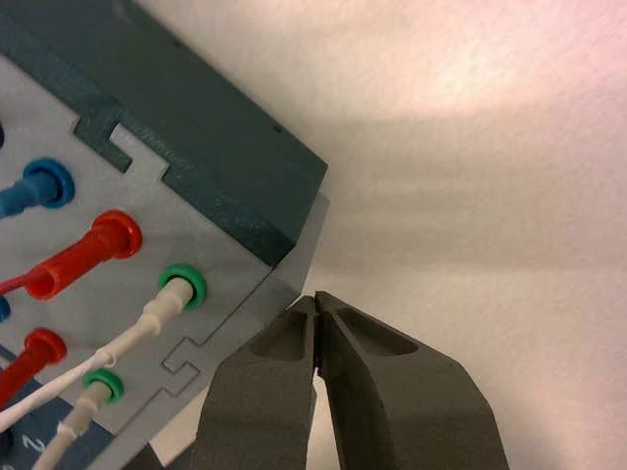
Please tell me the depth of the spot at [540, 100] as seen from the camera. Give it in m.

The spot at [540, 100] sits about 0.162 m away.

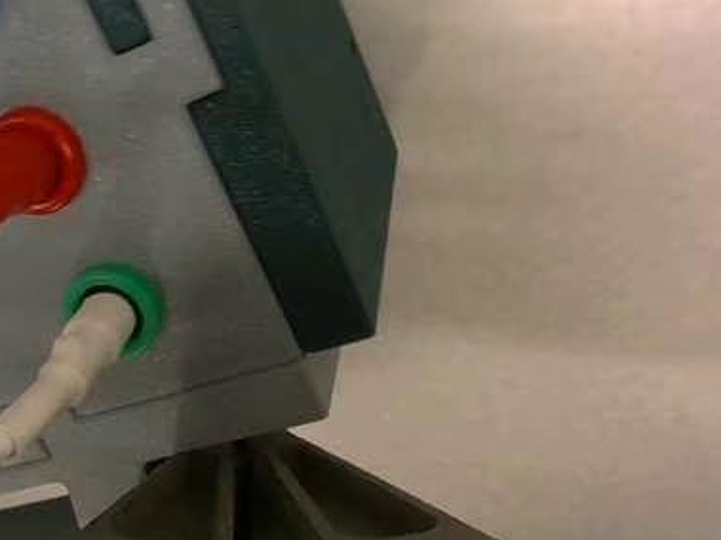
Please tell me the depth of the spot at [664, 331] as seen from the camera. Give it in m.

The spot at [664, 331] sits about 0.200 m away.

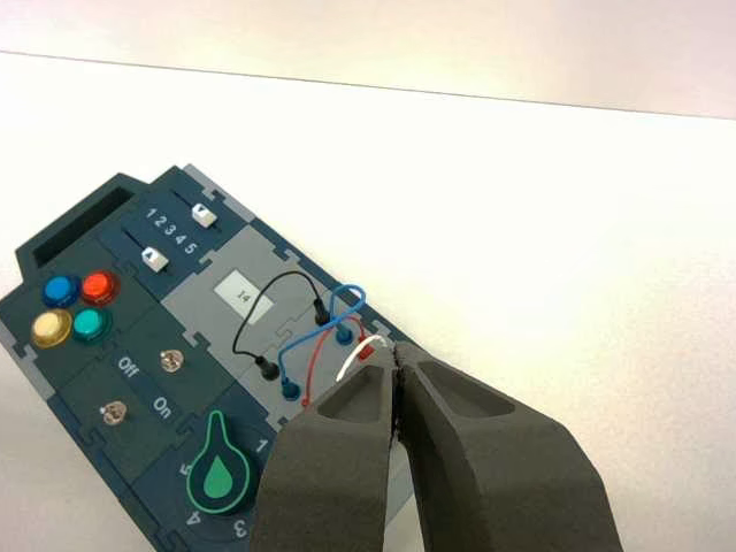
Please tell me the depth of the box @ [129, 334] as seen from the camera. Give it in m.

The box @ [129, 334] sits about 0.391 m away.

